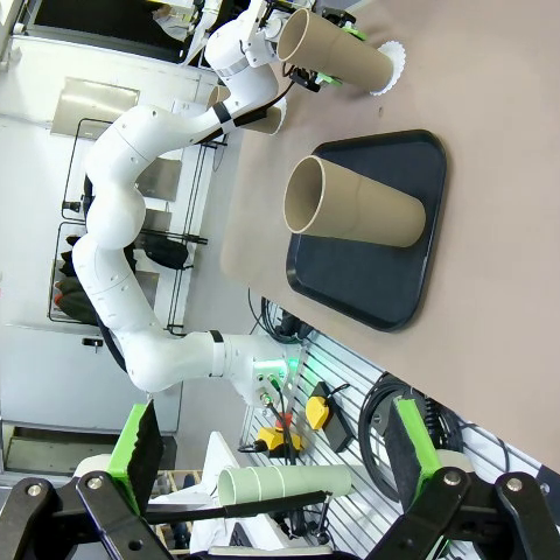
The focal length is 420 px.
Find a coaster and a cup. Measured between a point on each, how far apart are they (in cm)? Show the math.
Coaster: at (398, 54), depth ≈ 54.7 cm
Cup: at (354, 212), depth ≈ 43.3 cm
Gap in the image plane ≈ 29.8 cm
Depth gap = 54.7 - 43.3 = 11.4 cm
Straight-line distance = √(gap in the image plane² + depth gap²) = √(29.8² + 11.4²) = 31.9 cm
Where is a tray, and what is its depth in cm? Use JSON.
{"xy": [383, 293], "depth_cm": 54.8}
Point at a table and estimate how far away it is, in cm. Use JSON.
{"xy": [540, 258], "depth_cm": 34.1}
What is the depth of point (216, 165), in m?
4.20
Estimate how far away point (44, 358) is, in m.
3.91
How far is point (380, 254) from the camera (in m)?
0.56
